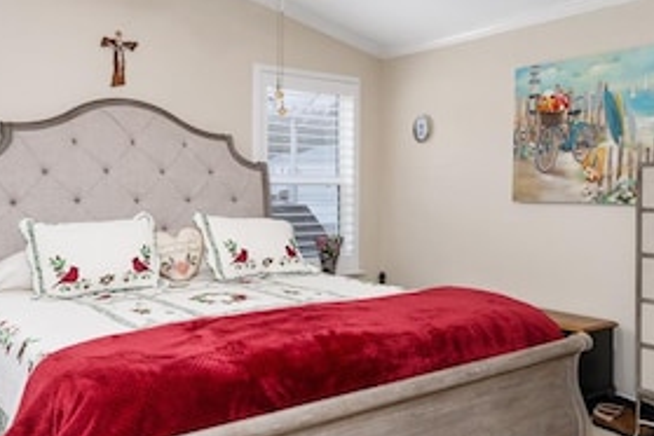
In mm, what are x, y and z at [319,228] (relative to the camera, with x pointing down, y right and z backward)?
(72, -73, -4846)

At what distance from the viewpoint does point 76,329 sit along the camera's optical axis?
87.8 inches

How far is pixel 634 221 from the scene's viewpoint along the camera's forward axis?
3.74 metres

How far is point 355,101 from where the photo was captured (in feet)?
16.4

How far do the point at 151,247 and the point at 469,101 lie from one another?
95.1 inches

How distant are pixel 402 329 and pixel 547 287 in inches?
87.0

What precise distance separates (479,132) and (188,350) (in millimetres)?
3119

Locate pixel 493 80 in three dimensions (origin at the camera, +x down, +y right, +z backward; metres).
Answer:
(-0.90, 1.06, -4.36)

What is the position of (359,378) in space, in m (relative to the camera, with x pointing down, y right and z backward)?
(0.49, 0.09, -2.03)

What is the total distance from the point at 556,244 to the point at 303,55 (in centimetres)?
211

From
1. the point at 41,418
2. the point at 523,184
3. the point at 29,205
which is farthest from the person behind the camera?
the point at 523,184

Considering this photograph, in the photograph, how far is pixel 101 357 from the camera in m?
1.74

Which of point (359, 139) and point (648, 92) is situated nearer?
point (648, 92)

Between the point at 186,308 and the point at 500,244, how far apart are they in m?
2.42

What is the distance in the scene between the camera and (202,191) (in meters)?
4.02

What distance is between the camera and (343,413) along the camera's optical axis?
1.90 meters

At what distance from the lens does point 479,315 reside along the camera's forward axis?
8.27ft

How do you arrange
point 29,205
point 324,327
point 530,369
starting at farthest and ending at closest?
1. point 29,205
2. point 530,369
3. point 324,327

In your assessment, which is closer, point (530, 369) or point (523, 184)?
point (530, 369)

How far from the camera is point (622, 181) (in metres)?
3.76

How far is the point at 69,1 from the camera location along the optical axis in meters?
3.58

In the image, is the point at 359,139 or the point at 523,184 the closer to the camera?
the point at 523,184

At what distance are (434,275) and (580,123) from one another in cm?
148
